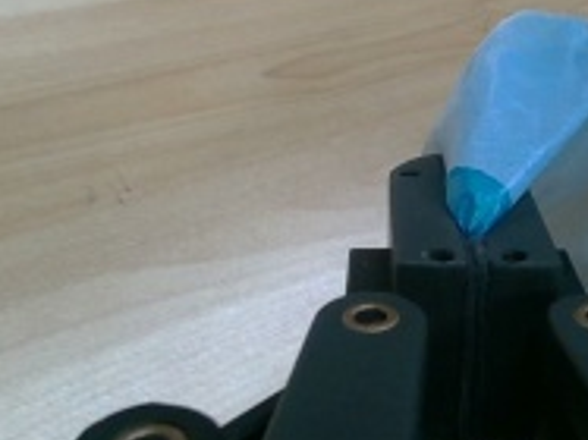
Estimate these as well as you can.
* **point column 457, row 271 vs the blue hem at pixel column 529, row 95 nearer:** point column 457, row 271
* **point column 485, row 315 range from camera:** 8.5 centimetres
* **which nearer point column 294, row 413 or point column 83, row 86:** point column 294, row 413
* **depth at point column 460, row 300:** 8.5 centimetres
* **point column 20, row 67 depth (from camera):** 24.2 centimetres
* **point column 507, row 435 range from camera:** 8.8 centimetres
